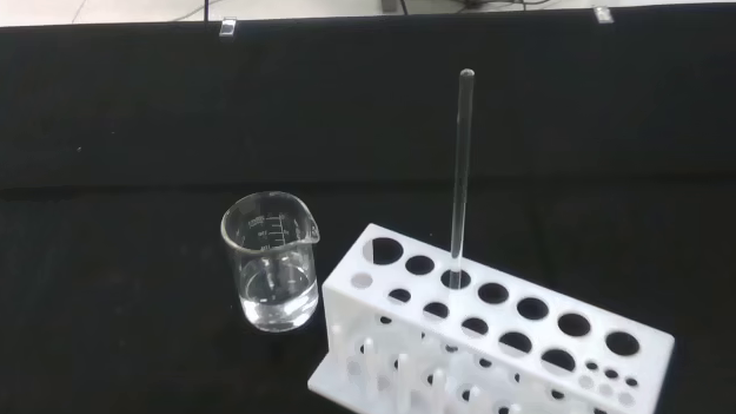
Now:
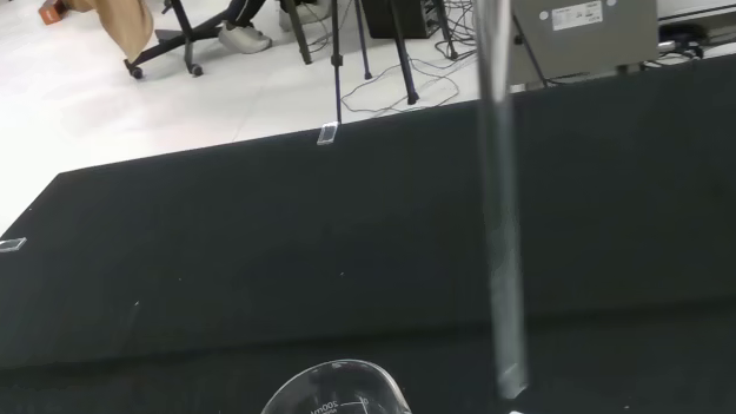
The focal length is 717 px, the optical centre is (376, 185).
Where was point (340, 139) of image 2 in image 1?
[239, 34]
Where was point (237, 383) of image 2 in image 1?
[174, 209]
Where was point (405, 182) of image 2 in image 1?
[294, 77]
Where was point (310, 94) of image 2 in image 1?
out of view
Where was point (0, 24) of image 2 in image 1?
out of view
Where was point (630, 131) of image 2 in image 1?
[458, 60]
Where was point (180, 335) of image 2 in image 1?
[123, 174]
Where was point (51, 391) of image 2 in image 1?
[21, 206]
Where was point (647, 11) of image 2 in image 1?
out of view
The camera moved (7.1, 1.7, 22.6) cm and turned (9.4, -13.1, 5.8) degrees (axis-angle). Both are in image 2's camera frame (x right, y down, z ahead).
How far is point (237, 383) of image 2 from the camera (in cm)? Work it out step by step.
Match in image 1: (174, 209)
Lens distortion: small
With the camera's turn undone = (174, 209) rotated by (-9.4, 13.1, -5.8) degrees = (350, 338)
Disparity in x = 350 - 237 = 113 px
Pixels from centre = 350 - 376 = -26 px
Depth = (focal length * move right - pixels from centre * move ahead) / disparity = (717 * 7.1 - (-26) * 22.6) / 113 = (5090.7 - (-587.6)) / 113 = 5678.3 / 113 = 50.3 cm
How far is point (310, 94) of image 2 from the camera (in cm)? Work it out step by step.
Match in image 1: out of view, so can't triangulate
Depth ≈ 283.3 cm
